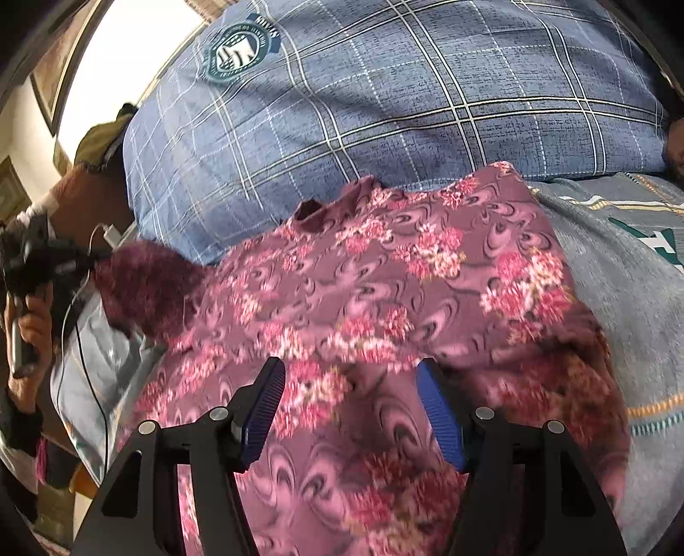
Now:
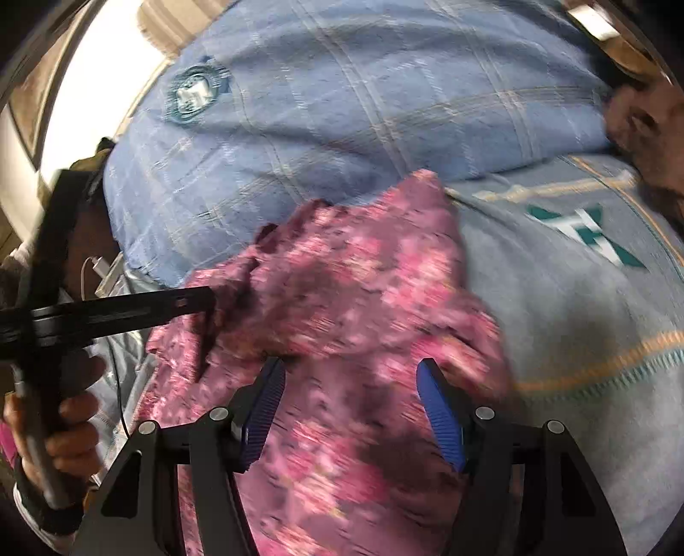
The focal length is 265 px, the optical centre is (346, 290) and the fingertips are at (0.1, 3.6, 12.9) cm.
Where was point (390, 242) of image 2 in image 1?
[475, 234]
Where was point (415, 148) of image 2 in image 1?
[490, 137]
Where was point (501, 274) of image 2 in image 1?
[604, 289]
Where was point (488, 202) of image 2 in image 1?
[580, 208]
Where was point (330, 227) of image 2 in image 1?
[391, 211]
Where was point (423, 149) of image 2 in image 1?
[499, 141]
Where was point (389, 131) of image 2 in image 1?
[463, 114]
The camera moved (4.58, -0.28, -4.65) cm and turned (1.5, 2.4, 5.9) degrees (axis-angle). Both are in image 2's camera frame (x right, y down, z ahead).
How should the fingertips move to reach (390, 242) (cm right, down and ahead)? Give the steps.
Match in image 1: (475, 234)
Lens distortion: too large to triangulate
Estimated depth ≈ 22.7 cm
Right of the camera = (x - centre x) · depth / focal length = (390 - 346) · 22.7 / 265 = 3.8 cm
Down from the camera = (y - centre y) · depth / focal length = (242 - 290) · 22.7 / 265 = -4.1 cm
Offset = (right, down, depth) - fingertips = (3.8, -4.1, 22.7) - (0.1, 3.6, 12.9) = (3.7, -7.7, 9.8) cm
Is that point where the fingertips would close? no
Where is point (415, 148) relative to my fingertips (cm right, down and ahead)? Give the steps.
Match in image 1: (490, 137)
Lens distortion: too large to triangulate
Estimated depth ≈ 26.7 cm
Right of the camera ≈ 8.0 cm
Down from the camera ≈ -16.5 cm
Offset = (right, down, depth) - fingertips = (8.0, -16.5, 26.7) - (0.1, 3.6, 12.9) = (7.9, -20.1, 13.8) cm
Is that point where the fingertips would close? no
